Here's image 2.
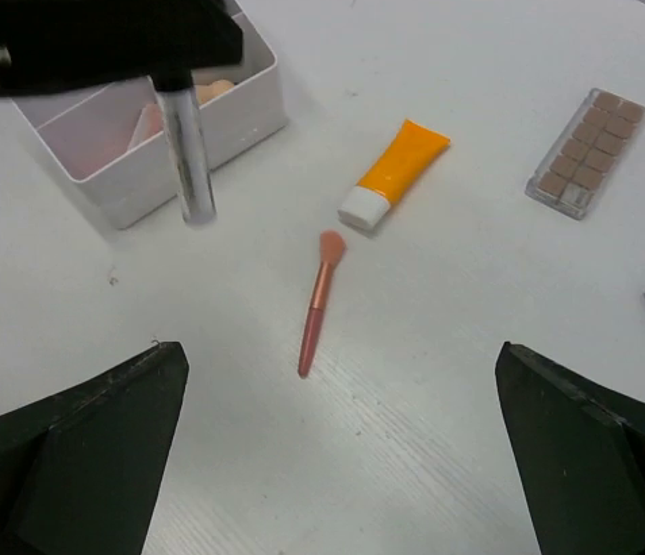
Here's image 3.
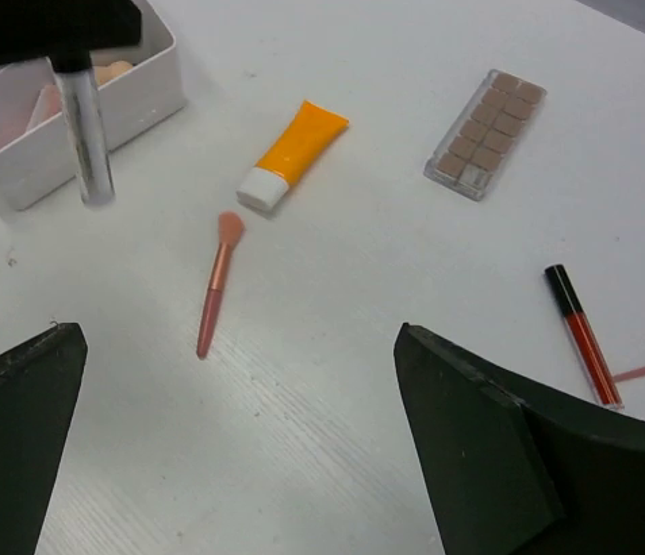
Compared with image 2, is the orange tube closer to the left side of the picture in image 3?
Yes

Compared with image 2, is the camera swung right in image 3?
Yes

